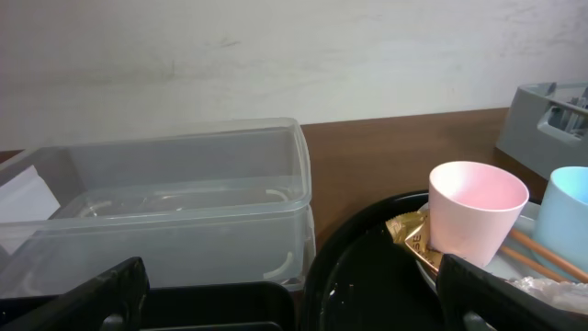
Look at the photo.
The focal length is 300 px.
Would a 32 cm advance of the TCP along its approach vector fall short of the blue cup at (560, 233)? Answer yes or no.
no

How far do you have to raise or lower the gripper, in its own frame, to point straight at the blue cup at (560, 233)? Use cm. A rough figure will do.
In the gripper's frame, the vertical correction needed to align with the blue cup at (560, 233) is 9 cm down.

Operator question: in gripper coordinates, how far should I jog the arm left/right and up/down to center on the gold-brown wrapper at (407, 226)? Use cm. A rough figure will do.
To center the gold-brown wrapper at (407, 226) on the tool axis, the gripper moves 11 cm to the right and 11 cm down.

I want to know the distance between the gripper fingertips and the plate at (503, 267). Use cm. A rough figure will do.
About 29 cm.

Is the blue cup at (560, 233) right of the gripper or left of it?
Looks like right.

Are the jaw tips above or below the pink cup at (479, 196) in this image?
The jaw tips appear below the pink cup at (479, 196) in the image.

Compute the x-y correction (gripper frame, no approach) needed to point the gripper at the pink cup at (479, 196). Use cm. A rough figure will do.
The in-plane displacement from the gripper axis to the pink cup at (479, 196) amounts to 18 cm to the right and 8 cm down.

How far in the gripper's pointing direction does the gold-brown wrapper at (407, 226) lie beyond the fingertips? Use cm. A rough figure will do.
That'd be 16 cm.

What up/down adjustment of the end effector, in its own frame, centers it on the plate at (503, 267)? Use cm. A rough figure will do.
The TCP, moving up or down in the tool frame to center on the plate at (503, 267), needs to go 14 cm down.

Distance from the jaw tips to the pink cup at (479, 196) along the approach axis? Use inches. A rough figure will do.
Approximately 7 in.

